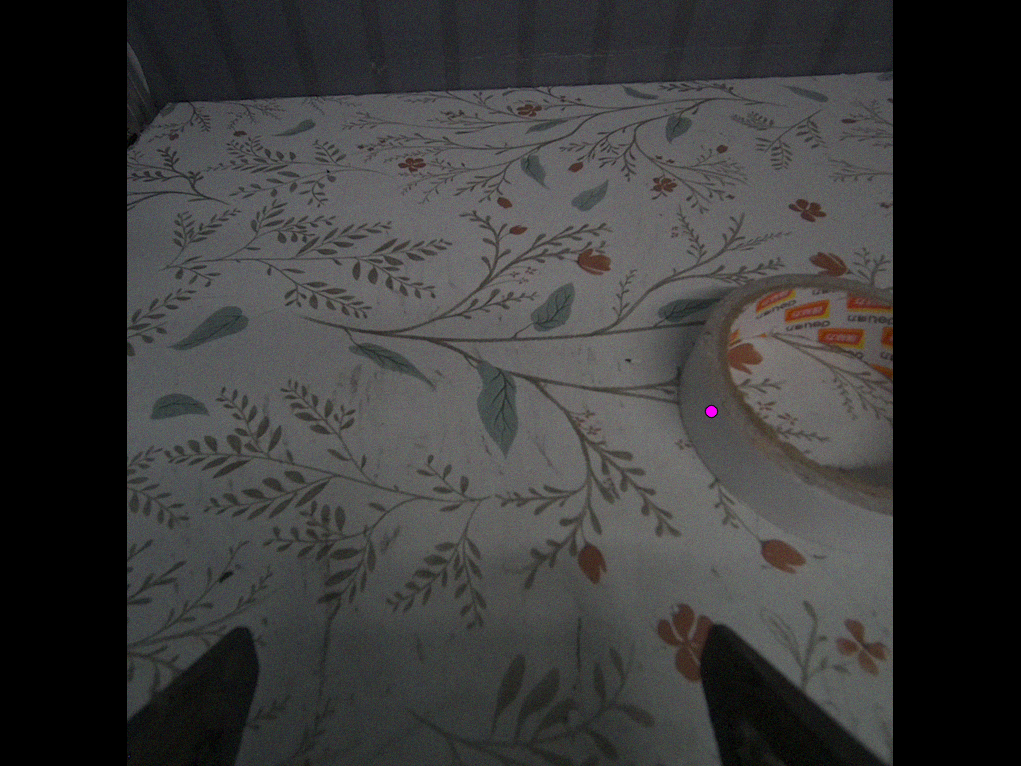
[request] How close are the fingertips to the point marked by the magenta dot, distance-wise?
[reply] 101 mm
